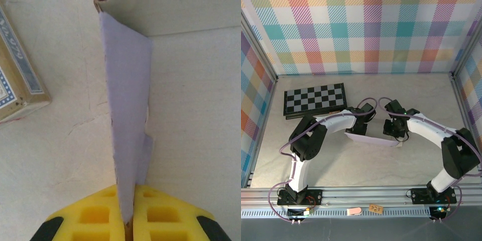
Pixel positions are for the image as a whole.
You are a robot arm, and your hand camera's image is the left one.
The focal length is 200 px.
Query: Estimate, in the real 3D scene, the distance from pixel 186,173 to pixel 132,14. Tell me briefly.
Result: In the real scene, pixel 186,173 and pixel 132,14 are separated by 7.1 cm, point to point.
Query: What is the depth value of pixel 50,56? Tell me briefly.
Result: In camera coordinates, pixel 50,56 has a depth of 9.1 cm.
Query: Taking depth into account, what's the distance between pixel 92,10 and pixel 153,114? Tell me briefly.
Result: The Euclidean distance from pixel 92,10 to pixel 153,114 measures 5.2 cm.
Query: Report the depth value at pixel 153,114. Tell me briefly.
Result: Seen from the camera, pixel 153,114 lies at a depth of 8.7 cm.
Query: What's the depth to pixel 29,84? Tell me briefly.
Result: Pixel 29,84 is at a depth of 8.3 cm.
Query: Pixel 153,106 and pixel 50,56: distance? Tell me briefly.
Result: Taking depth into account, pixel 153,106 and pixel 50,56 are 5.3 cm apart.
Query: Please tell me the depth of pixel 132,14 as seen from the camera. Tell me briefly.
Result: In camera coordinates, pixel 132,14 has a depth of 7.6 cm.
